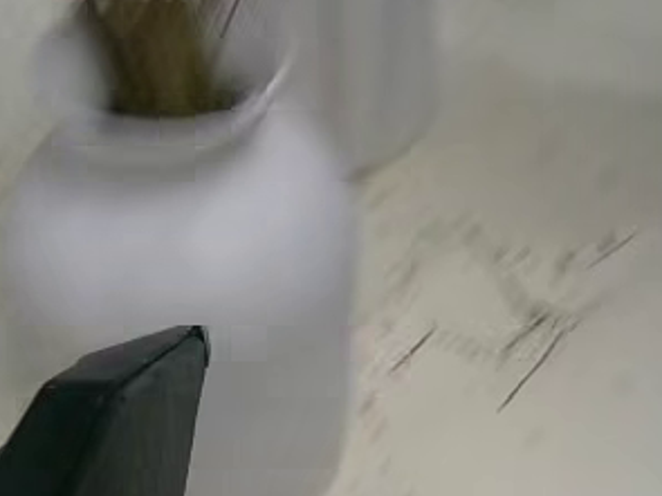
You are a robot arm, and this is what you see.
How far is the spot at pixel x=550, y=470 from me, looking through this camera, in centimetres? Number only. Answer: 26.2
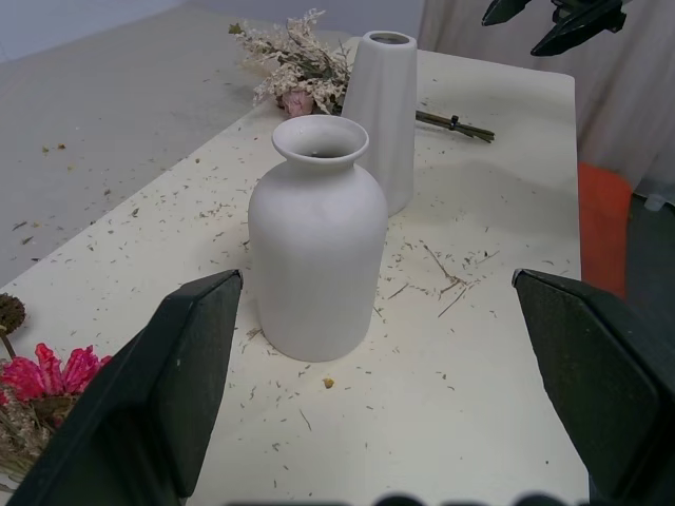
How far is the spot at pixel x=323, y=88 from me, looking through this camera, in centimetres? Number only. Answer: 45.7
